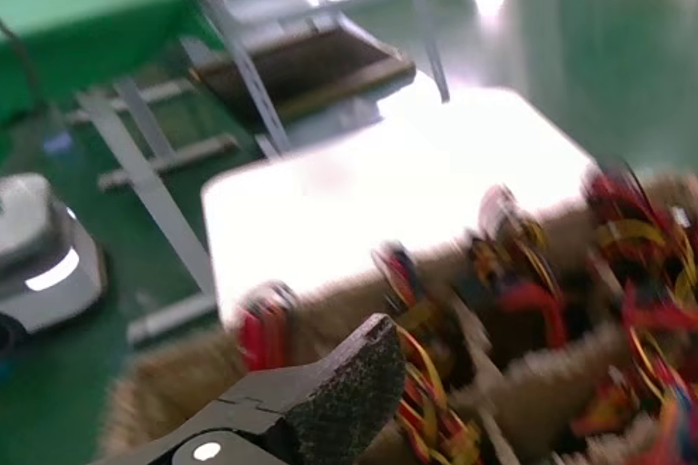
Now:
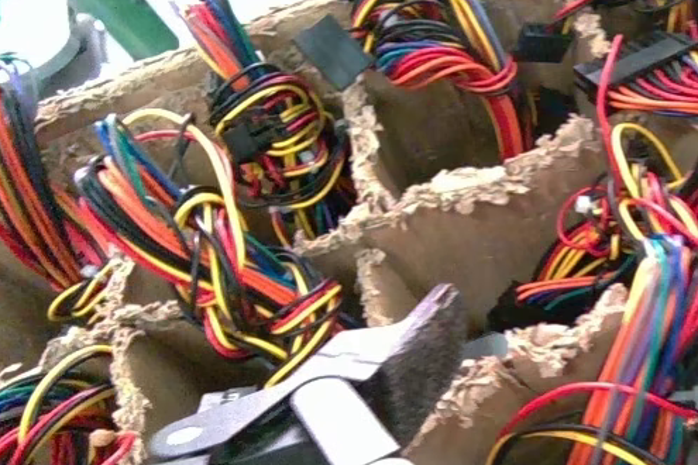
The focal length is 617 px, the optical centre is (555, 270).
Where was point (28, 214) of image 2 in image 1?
hidden
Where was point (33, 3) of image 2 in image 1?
[18, 196]
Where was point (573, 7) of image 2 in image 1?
[598, 264]
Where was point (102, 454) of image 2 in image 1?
out of view
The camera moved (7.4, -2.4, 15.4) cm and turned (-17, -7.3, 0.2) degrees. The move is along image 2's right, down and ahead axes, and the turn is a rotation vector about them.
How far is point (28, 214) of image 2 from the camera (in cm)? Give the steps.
In image 1: hidden, so can't triangulate
Estimated depth ~ 21.5 cm
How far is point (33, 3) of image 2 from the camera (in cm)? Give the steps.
In image 1: (18, 196)
Lens distortion: too large to triangulate
Estimated depth ~ 154.4 cm
